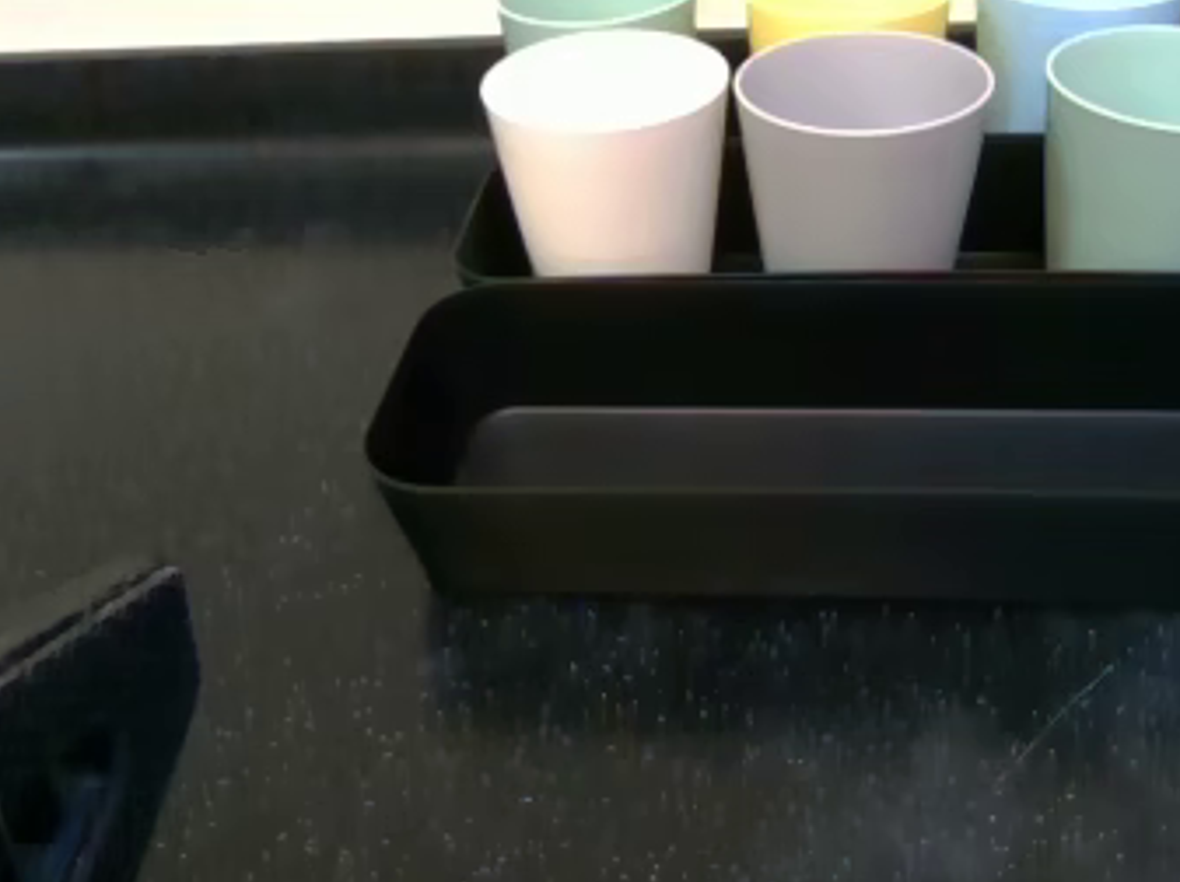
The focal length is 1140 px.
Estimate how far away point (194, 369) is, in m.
0.385
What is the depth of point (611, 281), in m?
0.330
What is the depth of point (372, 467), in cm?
27.7
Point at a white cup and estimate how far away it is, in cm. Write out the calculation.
Position in the image: (632, 82)
Endpoints: (498, 152), (719, 152)
Span in the image = 719 − 498 = 221 px
True span ≈ 6.6 cm
Depth = focal length × true span ÷ span in the image = 1140 × 6.6 ÷ 221 = 34.0 cm
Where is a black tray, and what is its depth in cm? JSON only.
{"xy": [1129, 442], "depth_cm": 32.9}
